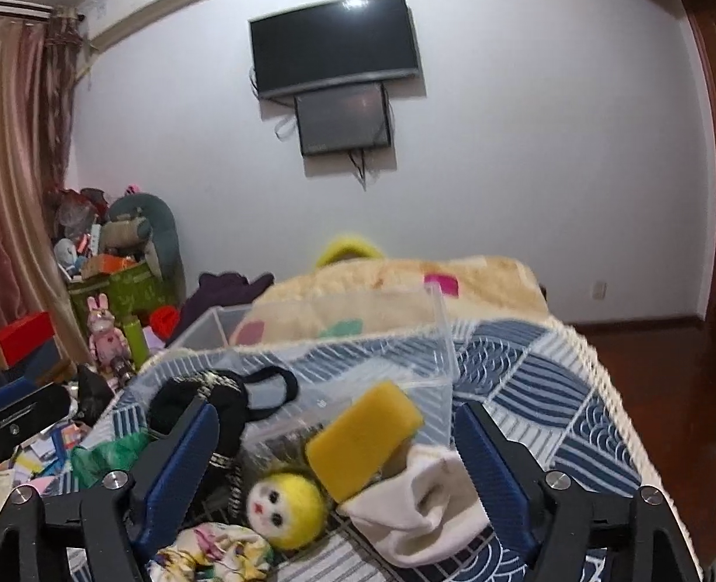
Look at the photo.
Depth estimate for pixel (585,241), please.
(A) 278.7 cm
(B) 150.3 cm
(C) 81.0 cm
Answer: (B)
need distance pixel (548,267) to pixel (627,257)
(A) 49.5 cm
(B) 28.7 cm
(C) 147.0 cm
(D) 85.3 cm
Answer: (A)
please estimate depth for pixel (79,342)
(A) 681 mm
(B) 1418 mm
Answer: (B)
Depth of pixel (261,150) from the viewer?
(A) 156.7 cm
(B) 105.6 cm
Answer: (A)
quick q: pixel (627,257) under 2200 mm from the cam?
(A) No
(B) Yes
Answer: (B)
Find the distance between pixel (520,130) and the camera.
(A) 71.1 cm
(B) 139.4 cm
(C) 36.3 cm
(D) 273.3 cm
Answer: (B)
